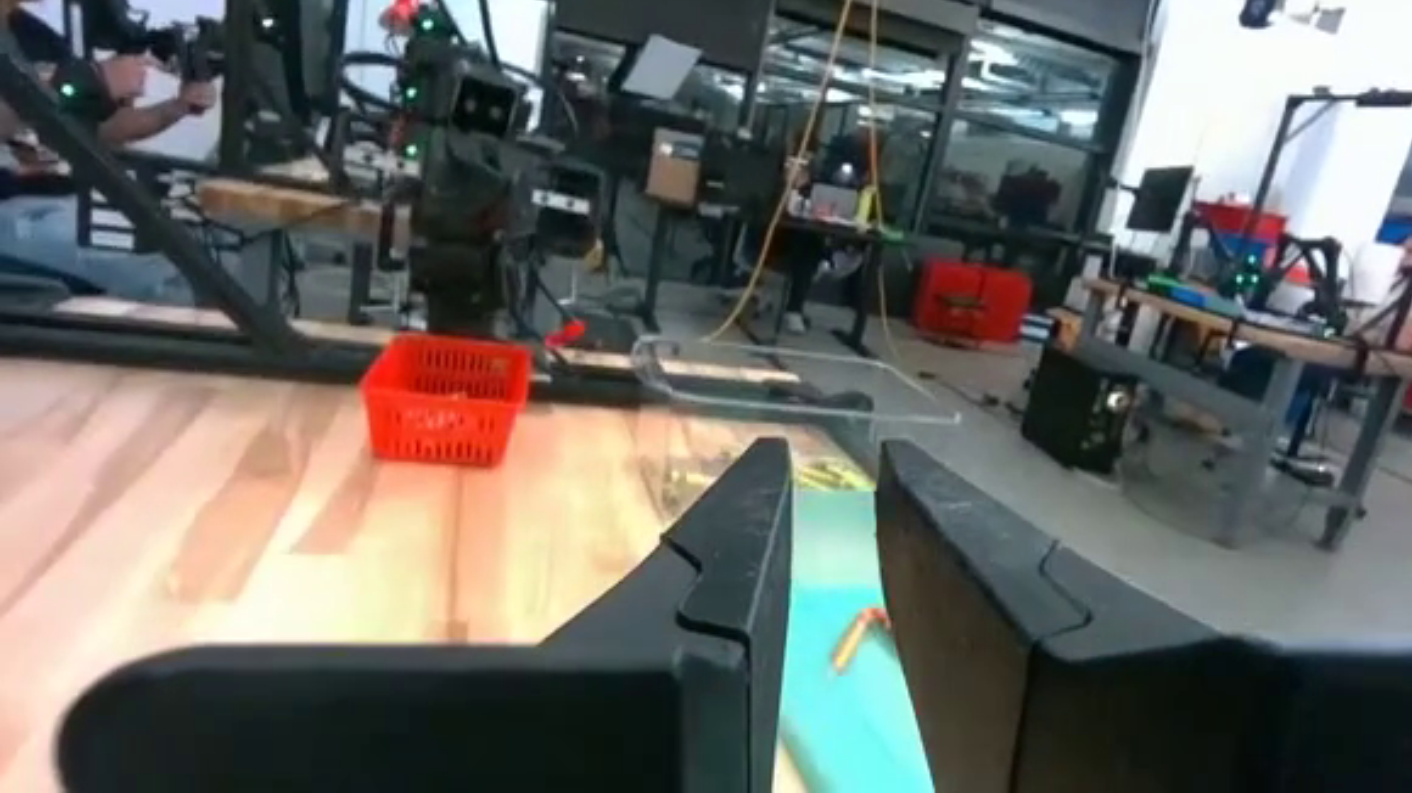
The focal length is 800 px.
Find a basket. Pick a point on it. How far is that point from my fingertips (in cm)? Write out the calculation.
Where the fingertips would meet: pixel (848, 486), depth ≈ 10.9 cm
Basket: pixel (456, 424), depth ≈ 57.2 cm
Ahead = object depth - fingertip depth = 57.2 - 10.9 = 46.3 cm
Right of the fingertips ≈ -23.8 cm
Down from the fingertips ≈ 3.4 cm
Distance = √(ahead² + right² + down²) = √(46.3² + (-23.8)² + 3.4²) = 52.2 cm
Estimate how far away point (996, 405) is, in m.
4.341
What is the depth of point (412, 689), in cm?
3.4
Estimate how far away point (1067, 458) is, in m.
3.538
